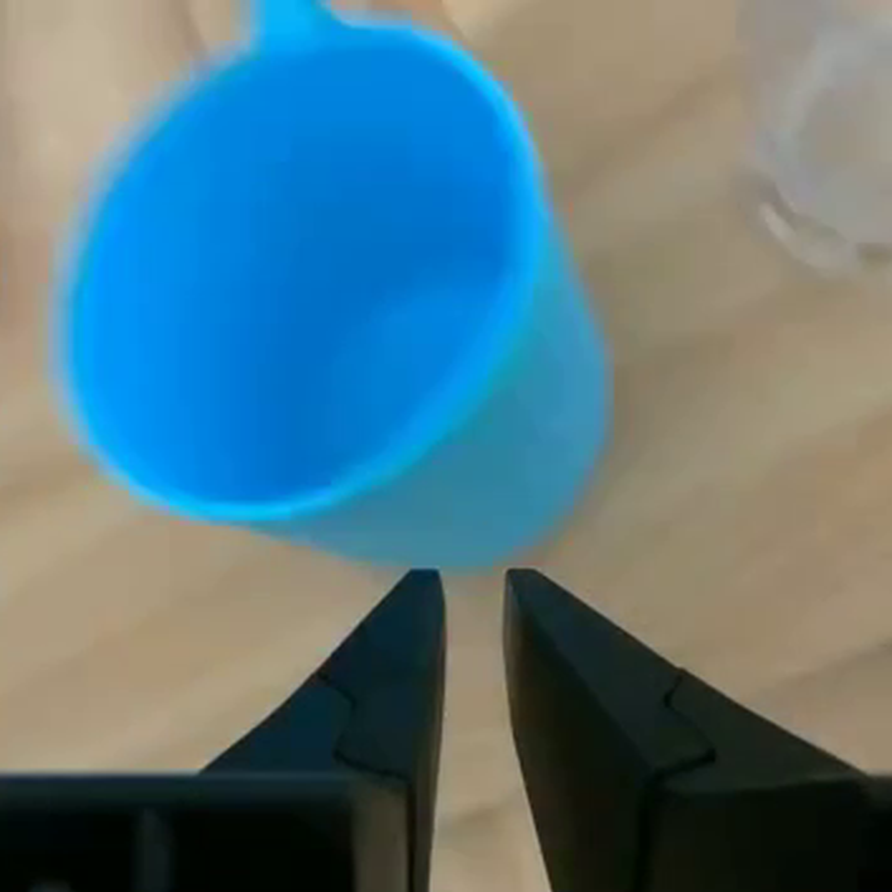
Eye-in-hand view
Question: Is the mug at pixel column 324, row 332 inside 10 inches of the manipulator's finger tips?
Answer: yes

